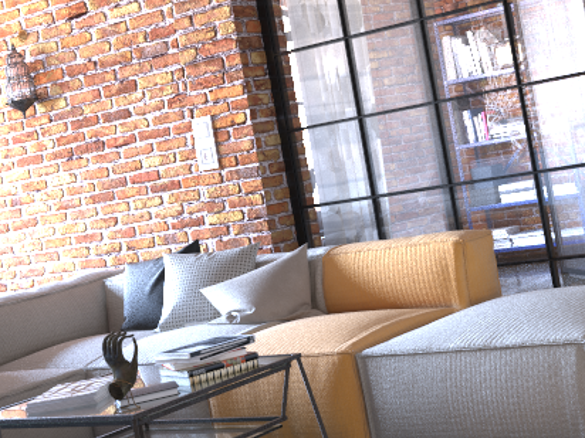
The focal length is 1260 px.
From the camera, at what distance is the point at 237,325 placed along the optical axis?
16.9 feet

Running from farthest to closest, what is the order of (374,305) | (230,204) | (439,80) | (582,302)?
(230,204) → (439,80) → (374,305) → (582,302)

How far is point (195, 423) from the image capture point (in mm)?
4379

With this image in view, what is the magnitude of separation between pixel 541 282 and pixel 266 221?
137 cm

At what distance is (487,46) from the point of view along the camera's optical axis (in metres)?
5.35

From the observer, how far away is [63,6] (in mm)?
6647

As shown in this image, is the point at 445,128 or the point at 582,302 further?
the point at 445,128

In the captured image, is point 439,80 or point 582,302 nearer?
point 582,302

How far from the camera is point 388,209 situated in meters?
5.79

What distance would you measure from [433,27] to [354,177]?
0.83m

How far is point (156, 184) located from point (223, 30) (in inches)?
35.5

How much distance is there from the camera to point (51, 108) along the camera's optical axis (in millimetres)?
6793

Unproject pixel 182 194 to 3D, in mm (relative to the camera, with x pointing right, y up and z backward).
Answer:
(-541, 123, -6292)

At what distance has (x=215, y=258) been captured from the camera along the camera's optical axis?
18.4ft

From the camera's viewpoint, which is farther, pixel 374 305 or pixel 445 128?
pixel 445 128

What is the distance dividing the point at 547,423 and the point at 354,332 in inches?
34.9

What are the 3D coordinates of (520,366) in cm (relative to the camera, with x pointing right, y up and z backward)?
(71, -46, -395)

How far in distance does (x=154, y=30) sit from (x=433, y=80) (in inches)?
60.4

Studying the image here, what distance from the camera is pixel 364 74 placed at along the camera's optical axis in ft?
18.9

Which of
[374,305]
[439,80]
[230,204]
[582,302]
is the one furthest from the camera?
[230,204]

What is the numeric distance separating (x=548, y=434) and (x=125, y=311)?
2.51 metres

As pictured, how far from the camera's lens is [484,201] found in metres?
5.47

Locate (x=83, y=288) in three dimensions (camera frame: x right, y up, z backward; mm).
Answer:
(-1000, -328, -6169)
